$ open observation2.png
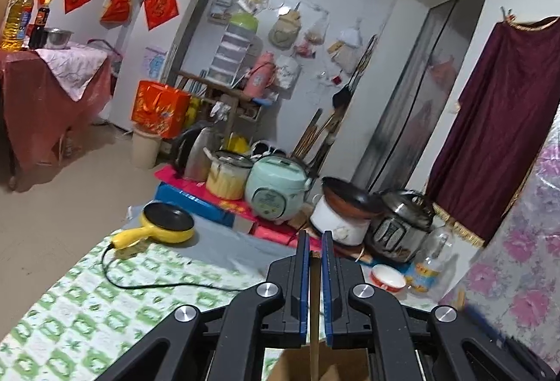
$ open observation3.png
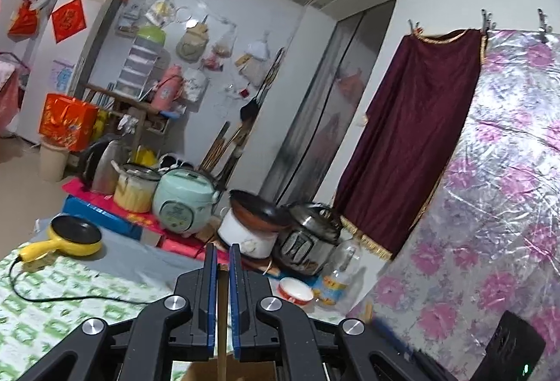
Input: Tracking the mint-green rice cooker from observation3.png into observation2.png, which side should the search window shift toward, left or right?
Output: right
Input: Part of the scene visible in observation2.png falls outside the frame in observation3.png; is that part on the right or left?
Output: left
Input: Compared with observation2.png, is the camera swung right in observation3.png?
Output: yes
